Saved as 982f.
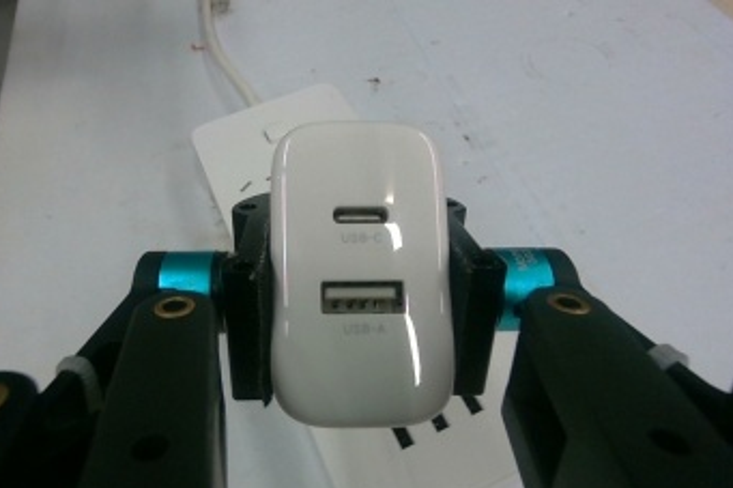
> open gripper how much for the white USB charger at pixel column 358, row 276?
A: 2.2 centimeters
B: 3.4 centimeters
B
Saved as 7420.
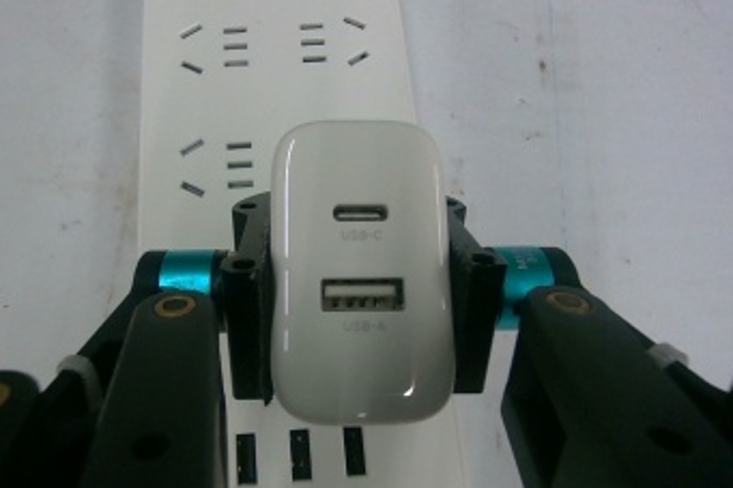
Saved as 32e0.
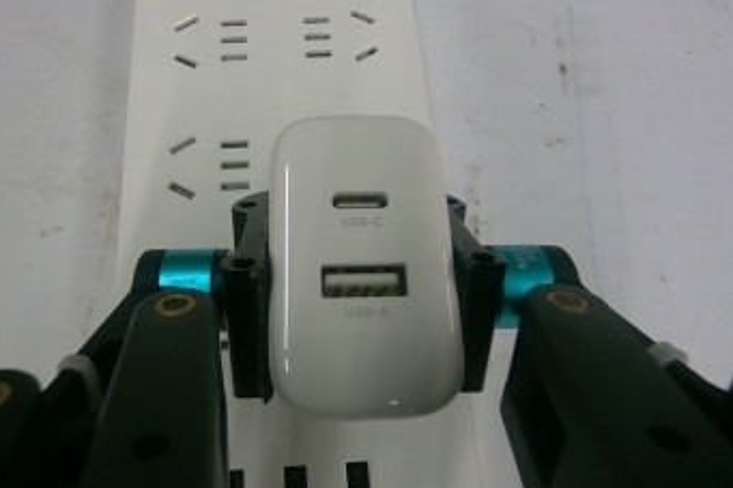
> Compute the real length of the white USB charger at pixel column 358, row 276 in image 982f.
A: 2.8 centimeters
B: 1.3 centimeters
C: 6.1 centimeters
C
